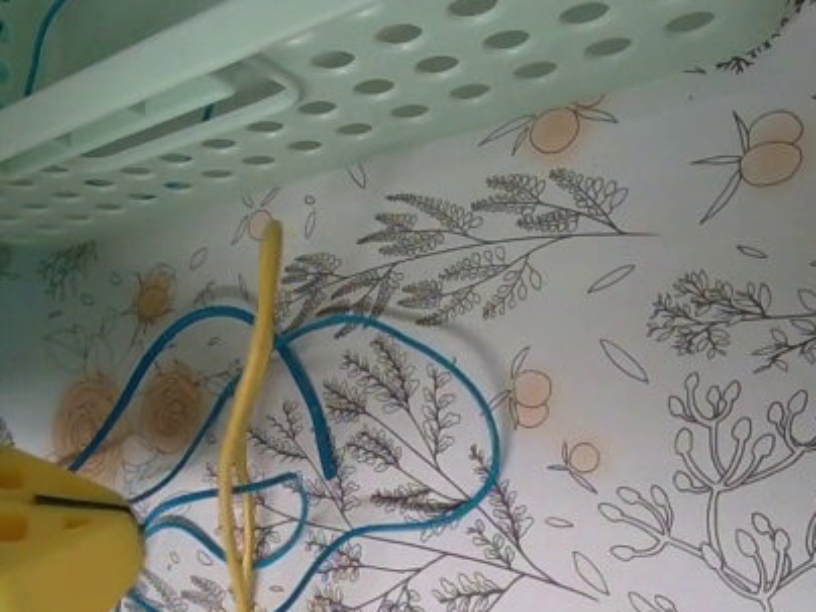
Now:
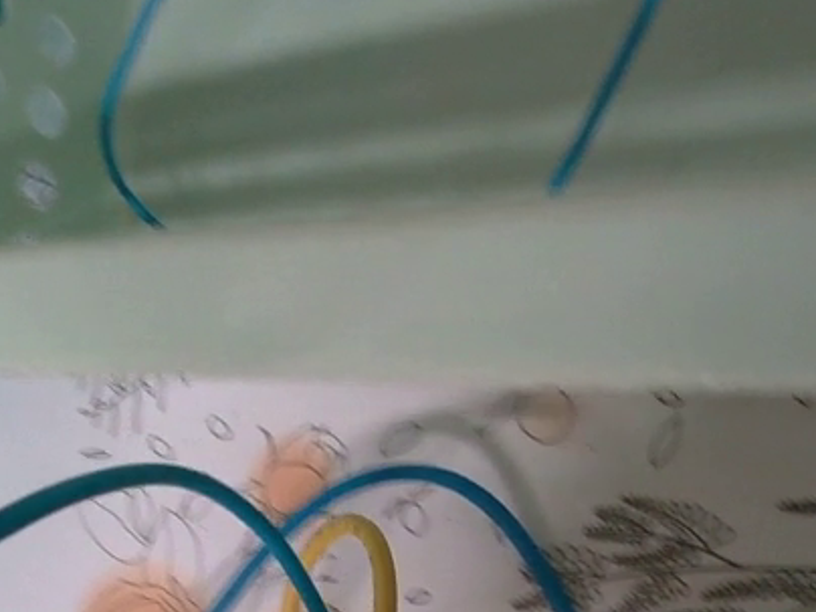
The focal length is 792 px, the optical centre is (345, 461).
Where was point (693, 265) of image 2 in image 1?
[93, 85]
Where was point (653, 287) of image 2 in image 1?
[87, 94]
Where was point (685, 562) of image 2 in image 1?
[322, 282]
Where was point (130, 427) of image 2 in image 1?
[70, 292]
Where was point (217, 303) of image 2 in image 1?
[0, 135]
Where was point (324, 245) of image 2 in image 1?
[22, 107]
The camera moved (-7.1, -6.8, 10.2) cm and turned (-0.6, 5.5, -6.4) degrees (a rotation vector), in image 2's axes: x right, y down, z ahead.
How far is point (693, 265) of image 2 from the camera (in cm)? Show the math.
In image 1: (93, 85)
Lens distortion: small
Without the rotation = (93, 85) rotated by (0.6, -5.5, 6.4) degrees = (51, 31)
Shift in x = 51 - 693 = -642 px
Pixels from centre = 51 - 345 = -294 px
Depth = (focal length × move right - pixels from centre × move ahead) / shift = (792 × (-7.1) - (-294) × 10.2) / (-642) = (-5623.2 - (-2998.8)) / (-642) = -2624.4 / (-642) = 4.1 cm
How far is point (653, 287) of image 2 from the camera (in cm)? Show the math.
In image 1: (87, 94)
Lens distortion: small
Without the rotation = (87, 94) rotated by (0.6, -5.5, 6.4) degrees = (44, 39)
Shift in x = 44 - 653 = -609 px
Pixels from centre = 44 - 345 = -301 px
Depth = (focal length × move right - pixels from centre × move ahead) / shift = (792 × (-7.1) - (-301) × 10.2) / (-609) = (-5623.2 - (-3070.2)) / (-609) = -2553 / (-609) = 4.2 cm
